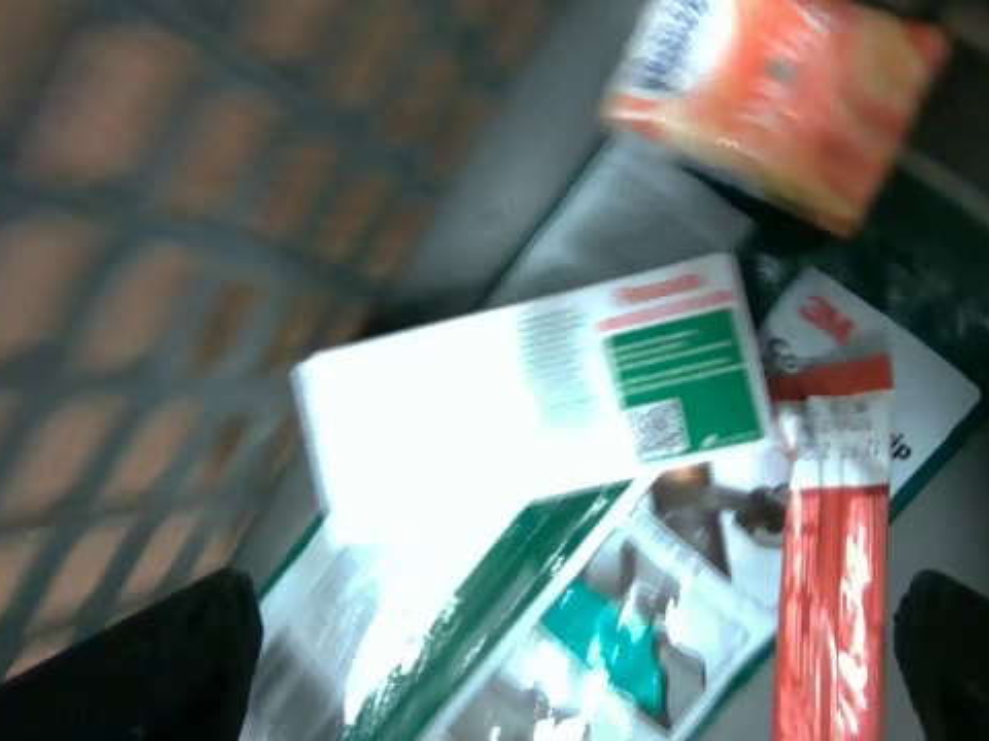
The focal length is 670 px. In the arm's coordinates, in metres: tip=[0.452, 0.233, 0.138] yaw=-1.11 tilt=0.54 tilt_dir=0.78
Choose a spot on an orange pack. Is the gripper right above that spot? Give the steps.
Orange pack: at (775, 85)
Going straight down, the gripper lands at: (631, 505)
Offset right in the picture ≈ 0.038 m
Offset up in the picture ≈ 0.111 m
Picture right, in the arm's axes = (cos(yaw), sin(yaw)) = (cos(-1.11), sin(-1.11)) = (0.445, -0.896)
Picture up, in the arm's axes = (-sin(yaw), cos(yaw)) = (0.896, 0.445)
Move = offset right × picture right + offset up × picture up = 0.038 × (0.445, -0.896) + 0.111 × (0.896, 0.445) = (0.116, 0.015) m
Goal = tip + move = (0.452, 0.233) + (0.116, 0.015) = (0.568, 0.248) m
Distance to move = √(0.116² + 0.015²) = 0.117 m
Lined up (within 0.02 m)? 0.117 ≥ 0.02, so no
